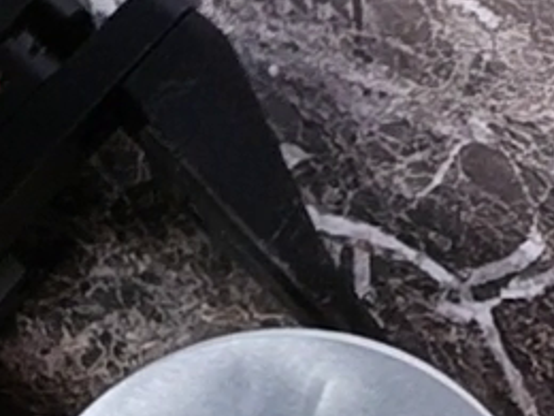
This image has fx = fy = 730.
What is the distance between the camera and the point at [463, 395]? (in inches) Around 3.8 in.
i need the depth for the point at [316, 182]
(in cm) Around 17.9 cm.
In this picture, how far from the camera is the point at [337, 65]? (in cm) Around 18.7 cm.
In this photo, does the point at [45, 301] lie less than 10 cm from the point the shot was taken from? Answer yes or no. No.
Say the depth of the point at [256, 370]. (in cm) Around 9.9 cm.
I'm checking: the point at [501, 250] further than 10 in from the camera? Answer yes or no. No.
